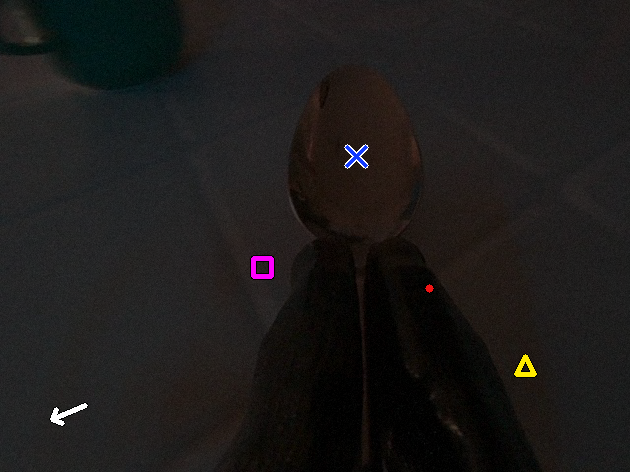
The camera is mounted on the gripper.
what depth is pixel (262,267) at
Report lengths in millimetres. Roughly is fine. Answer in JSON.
{"estimate_mm": 122}
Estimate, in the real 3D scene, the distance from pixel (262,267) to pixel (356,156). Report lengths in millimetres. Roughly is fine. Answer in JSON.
{"estimate_mm": 44}
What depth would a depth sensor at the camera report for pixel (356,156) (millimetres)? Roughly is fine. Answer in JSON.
{"estimate_mm": 118}
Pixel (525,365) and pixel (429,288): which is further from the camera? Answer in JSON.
{"estimate": "pixel (525,365)"}
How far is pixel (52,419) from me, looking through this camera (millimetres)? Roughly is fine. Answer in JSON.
{"estimate_mm": 94}
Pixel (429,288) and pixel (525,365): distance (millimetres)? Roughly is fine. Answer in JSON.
{"estimate_mm": 48}
